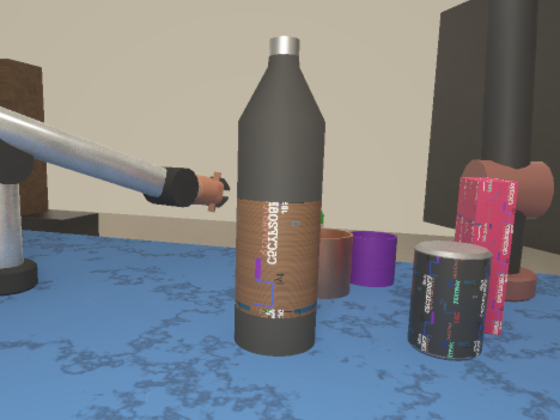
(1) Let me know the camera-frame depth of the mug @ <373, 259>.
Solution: 0.717 meters or so.
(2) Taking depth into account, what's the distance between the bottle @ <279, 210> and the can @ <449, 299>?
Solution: They're about 0.188 meters apart.
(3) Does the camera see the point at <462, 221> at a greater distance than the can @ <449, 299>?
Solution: Yes.
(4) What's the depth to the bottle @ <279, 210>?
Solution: 0.442 meters from the camera.
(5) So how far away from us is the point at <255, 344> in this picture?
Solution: 0.462 meters.
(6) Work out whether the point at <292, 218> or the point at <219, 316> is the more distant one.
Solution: The point at <219, 316> sits farther back.
